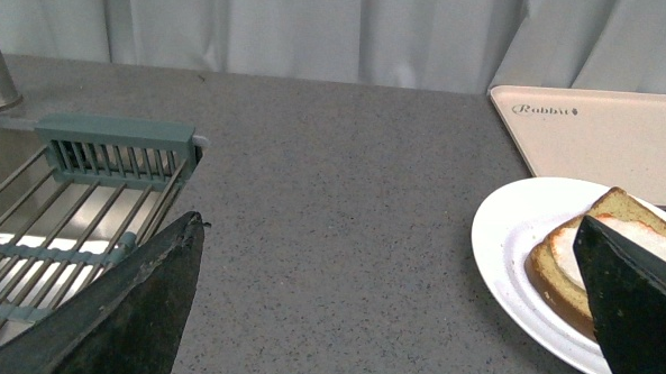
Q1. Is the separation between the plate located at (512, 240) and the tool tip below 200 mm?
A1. no

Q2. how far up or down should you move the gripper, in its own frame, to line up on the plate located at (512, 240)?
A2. 217 mm down

